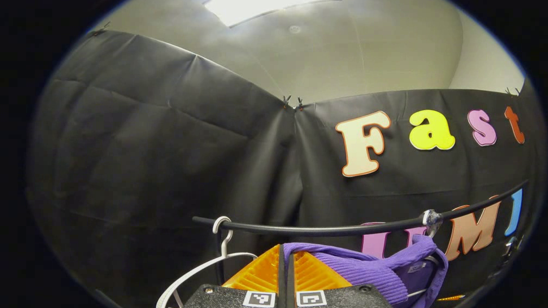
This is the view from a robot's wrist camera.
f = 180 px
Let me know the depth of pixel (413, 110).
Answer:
About 59.0 cm.
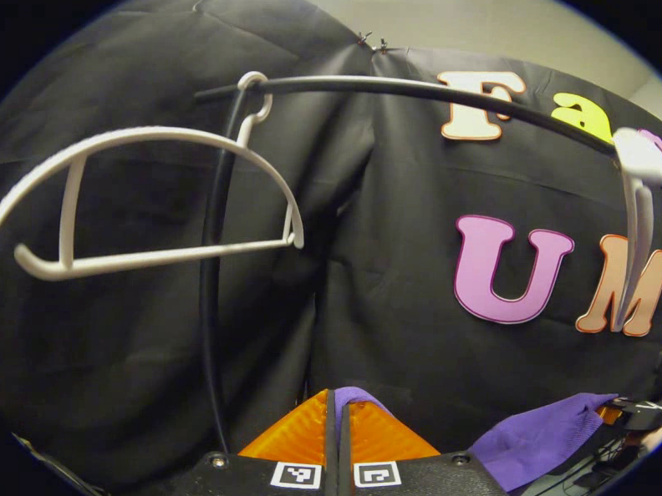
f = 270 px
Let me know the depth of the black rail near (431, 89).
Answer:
About 16.4 cm.
